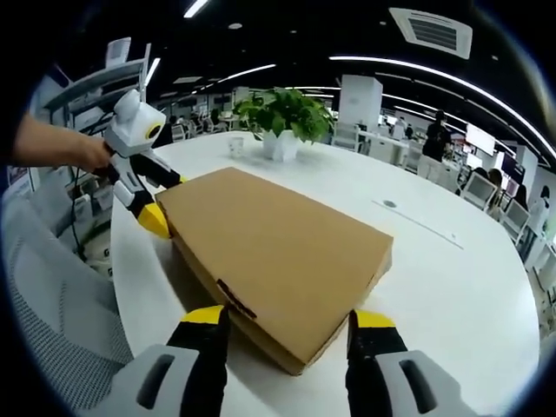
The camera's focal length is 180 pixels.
1. Estimate how far the spot at pixel x=301, y=271 lies from the spot at pixel x=295, y=90 in the physical scene.
64.8 cm
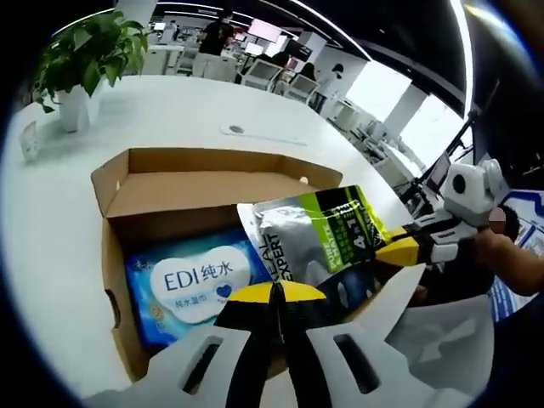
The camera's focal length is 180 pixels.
2. Estimate how far the spot at pixel x=325, y=234 lies from the spot at pixel x=257, y=82 in the physical scene.
275.6 cm
